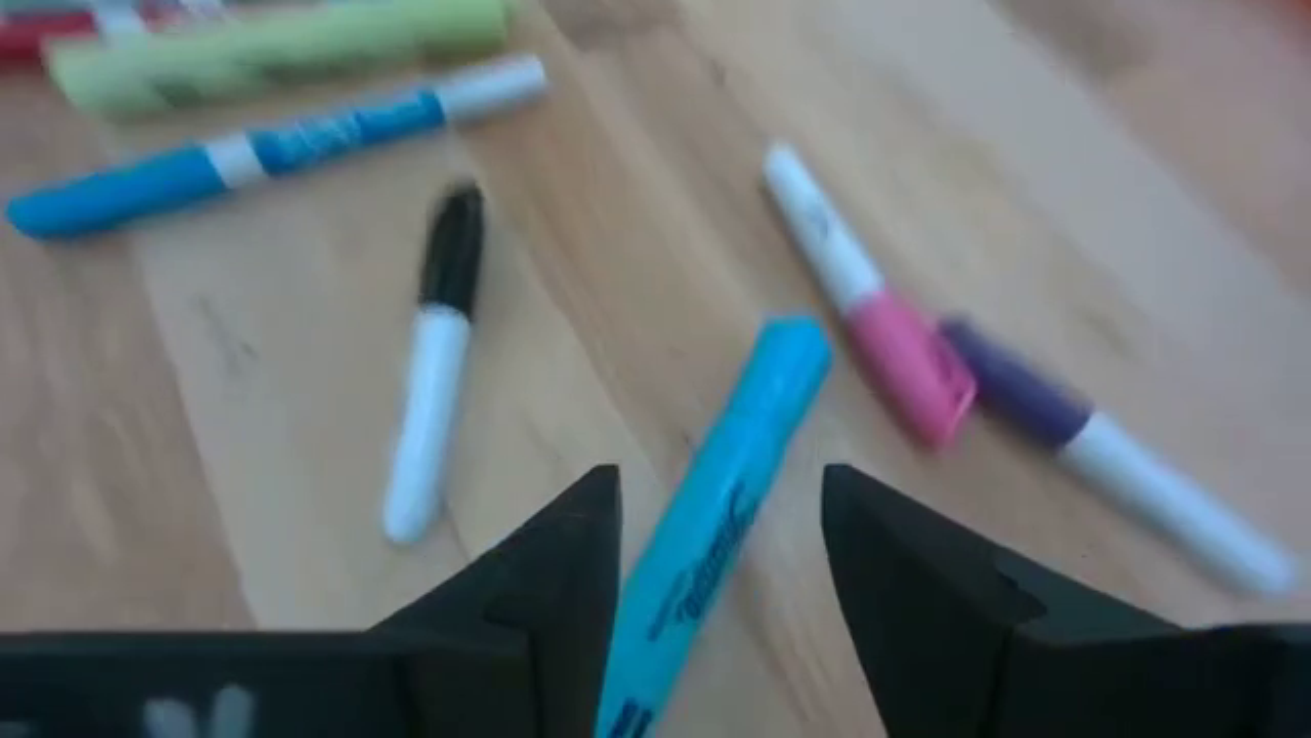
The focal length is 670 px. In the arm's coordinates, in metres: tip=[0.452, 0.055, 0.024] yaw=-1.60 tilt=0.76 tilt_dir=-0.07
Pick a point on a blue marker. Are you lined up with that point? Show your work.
Blue marker: at (670, 587)
Where the gripper would land, going straight down: (706, 512)
Error right in the image: about -0.008 m
Error up in the image: about -0.014 m
Image right, in the arm's axes = (cos(yaw), sin(yaw)) = (cos(-1.60), sin(-1.60)) = (-0.029, -1.000)
Image up, in the arm's axes = (-sin(yaw), cos(yaw)) = (1.000, -0.029)
Move = error right * image right + error up * image up = -0.008 * (-0.029, -1.000) + (-0.014) * (1.000, -0.029) = (-0.014, 0.008) m
Goal = tip + move = (0.452, 0.055) + (-0.014, 0.008) = (0.438, 0.063) m
Distance to move = sqrt((-0.014)^2 + 0.008^2) = 0.016 m
Lined up (within 0.02 m)? 0.016 < 0.02, so yes
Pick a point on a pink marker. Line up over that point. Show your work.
Pink marker: at (916, 370)
Where the gripper would land, going straight down: (706, 512)
Error right in the image: about 0.049 m
Error up in the image: about 0.033 m
Image right, in the arm's axes = (cos(yaw), sin(yaw)) = (cos(-1.60), sin(-1.60)) = (-0.029, -1.000)
Image up, in the arm's axes = (-sin(yaw), cos(yaw)) = (1.000, -0.029)
Move = error right * image right + error up * image up = 0.049 * (-0.029, -1.000) + 0.033 * (1.000, -0.029) = (0.032, -0.050) m
Goal = tip + move = (0.452, 0.055) + (0.032, -0.050) = (0.484, 0.005) m
Distance to move = sqrt(0.032^2 + (-0.050)^2) = 0.059 m
Lined up before the move (within 0.02 m)? 0.059 >= 0.02, so no
